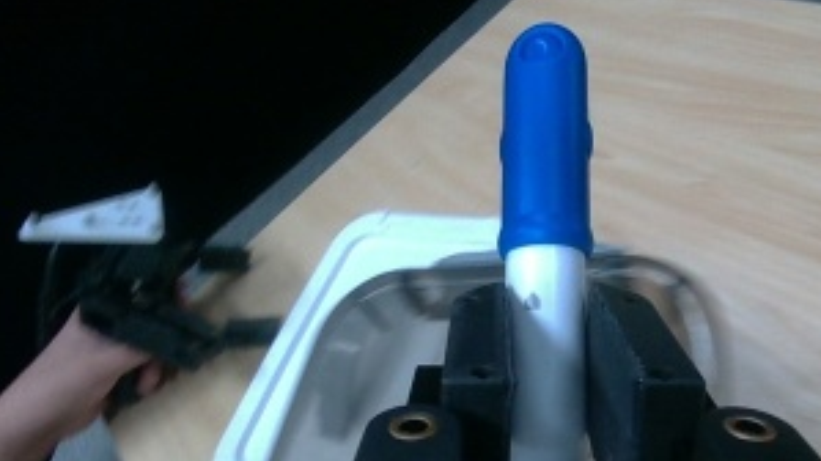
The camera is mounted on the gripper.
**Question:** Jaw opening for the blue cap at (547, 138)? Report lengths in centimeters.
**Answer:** The real-world width of the blue cap at (547, 138) is close to 1.8cm.

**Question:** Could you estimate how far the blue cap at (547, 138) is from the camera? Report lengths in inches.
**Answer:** The blue cap at (547, 138) has a depth from the camera of 4.3in.

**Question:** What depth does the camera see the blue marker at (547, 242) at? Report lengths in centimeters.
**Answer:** In camera coordinates, the blue marker at (547, 242) has a depth of 10.3cm.

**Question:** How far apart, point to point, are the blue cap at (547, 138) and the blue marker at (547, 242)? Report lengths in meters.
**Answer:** The 3D distance between the blue cap at (547, 138) and the blue marker at (547, 242) comes to 0.021m.

